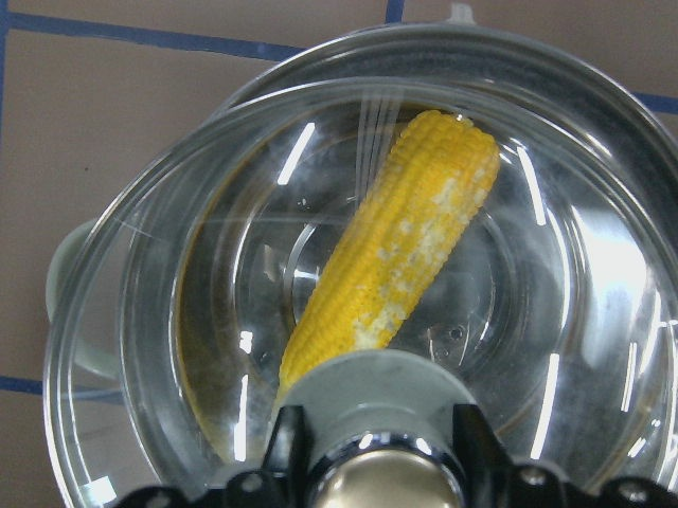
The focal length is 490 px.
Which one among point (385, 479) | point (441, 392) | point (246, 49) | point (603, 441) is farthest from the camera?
point (246, 49)

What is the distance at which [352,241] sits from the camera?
235 millimetres

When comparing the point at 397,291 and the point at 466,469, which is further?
the point at 397,291

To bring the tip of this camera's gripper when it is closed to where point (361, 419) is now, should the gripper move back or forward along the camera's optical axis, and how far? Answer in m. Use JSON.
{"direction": "back", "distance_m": 0.023}

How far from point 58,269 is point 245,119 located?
0.102m

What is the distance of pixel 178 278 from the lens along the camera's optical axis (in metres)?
0.206

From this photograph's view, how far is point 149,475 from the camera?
0.664 ft

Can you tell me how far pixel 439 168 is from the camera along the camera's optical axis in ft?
0.726

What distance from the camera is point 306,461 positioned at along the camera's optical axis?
0.136m

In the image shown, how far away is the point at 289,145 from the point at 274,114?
30 millimetres

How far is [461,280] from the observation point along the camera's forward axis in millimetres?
287

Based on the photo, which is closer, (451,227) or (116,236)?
(116,236)

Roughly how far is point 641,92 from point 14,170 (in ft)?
1.316

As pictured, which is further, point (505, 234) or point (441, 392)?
point (505, 234)

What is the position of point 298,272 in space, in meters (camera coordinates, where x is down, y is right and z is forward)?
(0.010, -0.024, 0.276)

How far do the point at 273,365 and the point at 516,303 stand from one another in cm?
13.9

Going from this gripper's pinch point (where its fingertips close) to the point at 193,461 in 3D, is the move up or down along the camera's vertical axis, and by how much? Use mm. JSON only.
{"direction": "down", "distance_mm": 34}

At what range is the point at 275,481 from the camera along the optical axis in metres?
0.112

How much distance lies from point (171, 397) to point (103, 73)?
21.3 cm

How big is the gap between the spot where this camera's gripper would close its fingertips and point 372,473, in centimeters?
3.4

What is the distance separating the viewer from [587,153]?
0.597 feet

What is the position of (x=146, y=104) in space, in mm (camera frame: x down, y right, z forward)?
(-95, -122, 310)

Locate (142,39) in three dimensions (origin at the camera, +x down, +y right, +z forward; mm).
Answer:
(-133, -123, 305)

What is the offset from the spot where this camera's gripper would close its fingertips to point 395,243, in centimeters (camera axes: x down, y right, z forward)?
(-6.2, 1.3, 6.5)

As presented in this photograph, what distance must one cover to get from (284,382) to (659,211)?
183 mm

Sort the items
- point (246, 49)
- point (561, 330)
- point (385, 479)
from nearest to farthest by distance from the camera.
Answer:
1. point (385, 479)
2. point (561, 330)
3. point (246, 49)

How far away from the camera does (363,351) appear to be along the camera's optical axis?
0.155 m
